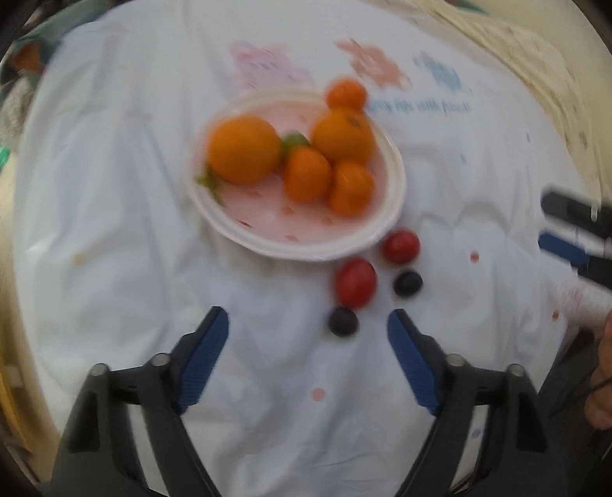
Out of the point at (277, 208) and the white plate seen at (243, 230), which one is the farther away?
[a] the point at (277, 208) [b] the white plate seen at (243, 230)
a
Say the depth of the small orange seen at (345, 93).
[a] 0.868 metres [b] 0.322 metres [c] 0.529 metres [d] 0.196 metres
d
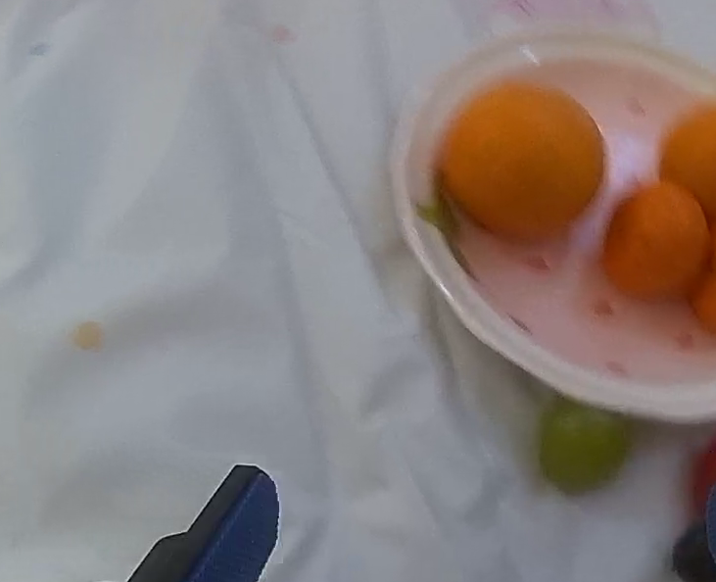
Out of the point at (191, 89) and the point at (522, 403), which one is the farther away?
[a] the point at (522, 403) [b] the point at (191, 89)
b
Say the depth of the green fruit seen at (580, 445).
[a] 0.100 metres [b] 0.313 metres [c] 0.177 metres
c
